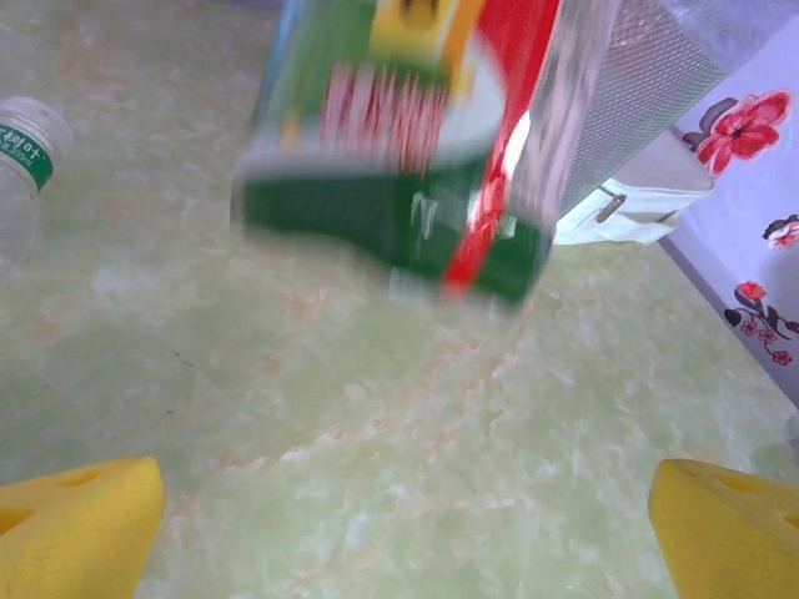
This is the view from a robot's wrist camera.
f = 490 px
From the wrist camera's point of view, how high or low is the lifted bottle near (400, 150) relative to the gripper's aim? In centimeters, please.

Up by 5.5 cm

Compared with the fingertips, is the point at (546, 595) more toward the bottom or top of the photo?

Bottom

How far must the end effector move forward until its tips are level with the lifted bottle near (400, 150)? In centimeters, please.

1.2 cm

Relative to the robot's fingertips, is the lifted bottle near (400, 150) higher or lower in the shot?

Higher

